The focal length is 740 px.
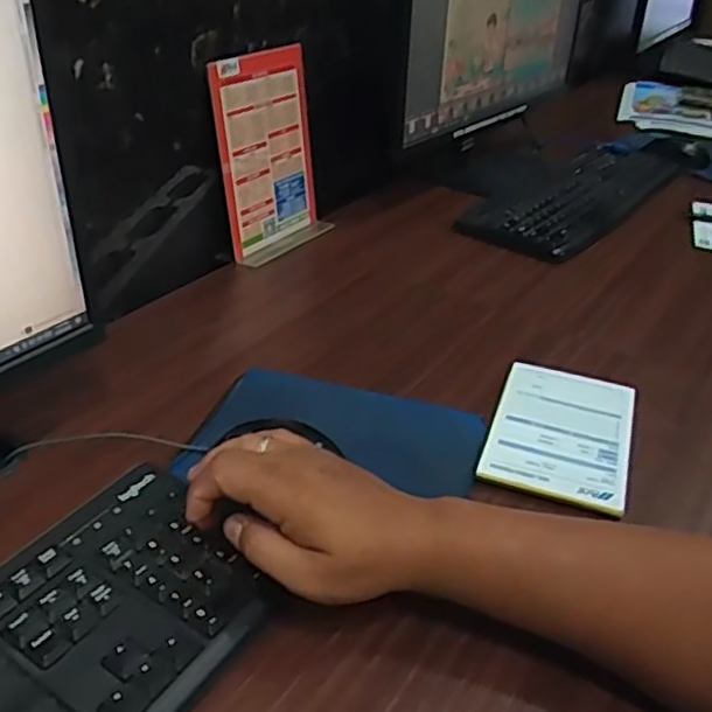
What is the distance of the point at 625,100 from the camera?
155.3 cm

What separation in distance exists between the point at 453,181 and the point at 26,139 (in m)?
0.668

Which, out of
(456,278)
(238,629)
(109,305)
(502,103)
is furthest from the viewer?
(502,103)

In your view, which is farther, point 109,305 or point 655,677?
point 109,305

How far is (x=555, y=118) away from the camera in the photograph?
4.950 feet

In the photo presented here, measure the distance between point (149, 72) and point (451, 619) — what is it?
545 mm

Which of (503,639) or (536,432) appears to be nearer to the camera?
(503,639)

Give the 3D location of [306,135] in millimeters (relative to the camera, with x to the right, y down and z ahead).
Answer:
(-60, -265, 886)

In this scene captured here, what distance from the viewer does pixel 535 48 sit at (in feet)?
3.717

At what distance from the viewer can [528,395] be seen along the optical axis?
2.064 feet

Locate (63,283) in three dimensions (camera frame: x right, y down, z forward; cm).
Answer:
(-20.4, -5.1, 51.3)

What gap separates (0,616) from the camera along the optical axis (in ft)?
1.335

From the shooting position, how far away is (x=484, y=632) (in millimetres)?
433

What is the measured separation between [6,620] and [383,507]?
21.7 centimetres

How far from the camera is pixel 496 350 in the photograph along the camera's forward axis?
0.672 metres

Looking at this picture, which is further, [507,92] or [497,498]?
[507,92]

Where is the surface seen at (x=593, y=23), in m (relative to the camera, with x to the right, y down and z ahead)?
(0.543, -0.759, 1.682)

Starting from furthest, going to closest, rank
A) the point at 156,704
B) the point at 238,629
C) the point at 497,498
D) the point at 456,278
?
1. the point at 456,278
2. the point at 497,498
3. the point at 238,629
4. the point at 156,704

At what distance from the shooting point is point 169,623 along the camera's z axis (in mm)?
410

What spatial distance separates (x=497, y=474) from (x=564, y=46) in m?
0.895

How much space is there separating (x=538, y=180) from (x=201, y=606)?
2.692 ft

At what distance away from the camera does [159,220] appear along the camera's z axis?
2.513 ft

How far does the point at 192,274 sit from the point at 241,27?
269mm
